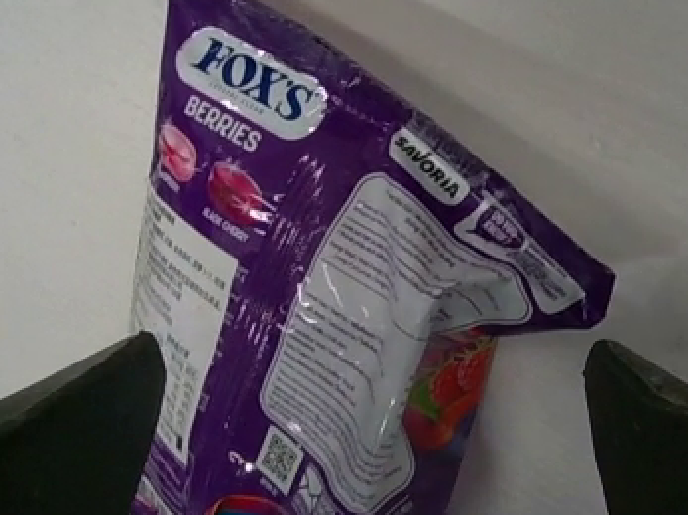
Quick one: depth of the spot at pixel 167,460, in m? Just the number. 0.209
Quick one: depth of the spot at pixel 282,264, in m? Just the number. 0.174
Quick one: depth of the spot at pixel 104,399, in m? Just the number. 0.124
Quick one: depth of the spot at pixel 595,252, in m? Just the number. 0.167
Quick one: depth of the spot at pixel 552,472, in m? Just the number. 0.188
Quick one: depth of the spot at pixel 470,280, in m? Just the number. 0.144
